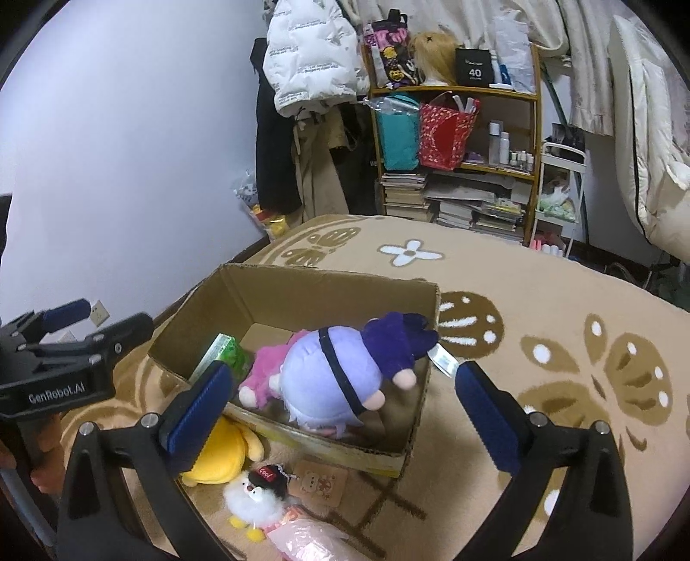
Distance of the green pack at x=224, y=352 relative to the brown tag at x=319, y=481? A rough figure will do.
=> 0.17m.
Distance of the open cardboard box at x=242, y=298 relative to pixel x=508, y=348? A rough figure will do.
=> 0.34m.
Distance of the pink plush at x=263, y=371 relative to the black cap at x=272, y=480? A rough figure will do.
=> 0.10m.
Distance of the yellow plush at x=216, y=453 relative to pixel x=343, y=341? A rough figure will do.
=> 0.17m.
